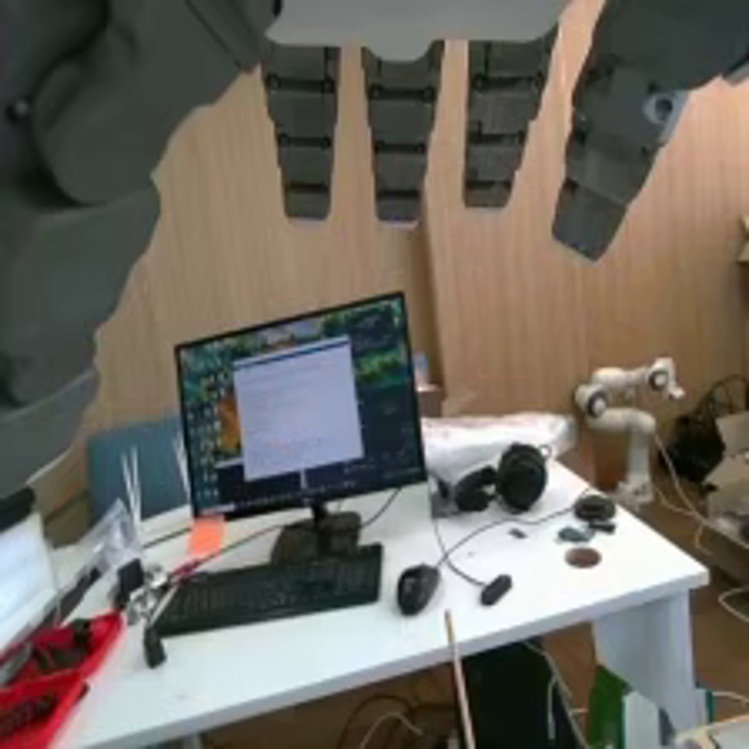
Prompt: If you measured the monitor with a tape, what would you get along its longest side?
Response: around 21.4 inches

